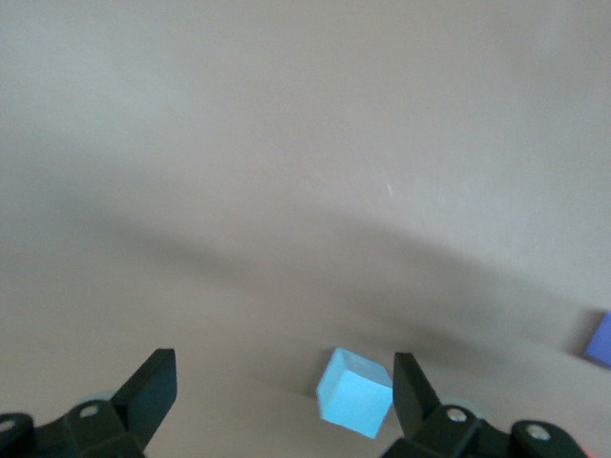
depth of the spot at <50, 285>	0.399 m
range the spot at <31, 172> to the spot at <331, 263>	0.334 m
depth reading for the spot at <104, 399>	0.110 m
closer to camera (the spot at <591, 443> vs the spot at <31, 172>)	The spot at <31, 172>
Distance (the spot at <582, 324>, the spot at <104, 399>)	0.507 m
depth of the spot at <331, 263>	0.412 m
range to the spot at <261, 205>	0.403 m
